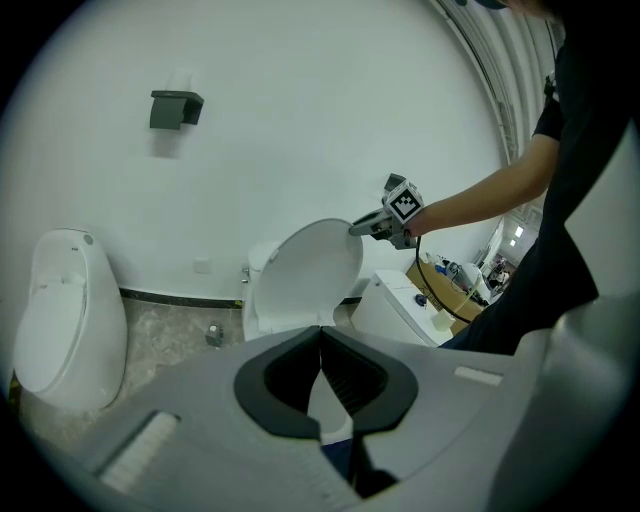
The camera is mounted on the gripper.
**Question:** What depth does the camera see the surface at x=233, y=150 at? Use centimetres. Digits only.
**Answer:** 49.4

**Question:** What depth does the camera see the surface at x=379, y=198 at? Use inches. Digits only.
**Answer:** 34.6

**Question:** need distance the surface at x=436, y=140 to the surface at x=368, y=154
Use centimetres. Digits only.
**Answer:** 63.6

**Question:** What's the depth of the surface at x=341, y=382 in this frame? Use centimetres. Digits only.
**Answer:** 8.0

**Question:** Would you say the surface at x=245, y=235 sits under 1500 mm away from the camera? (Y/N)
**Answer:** Y

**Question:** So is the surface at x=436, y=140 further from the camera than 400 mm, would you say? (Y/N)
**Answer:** Y

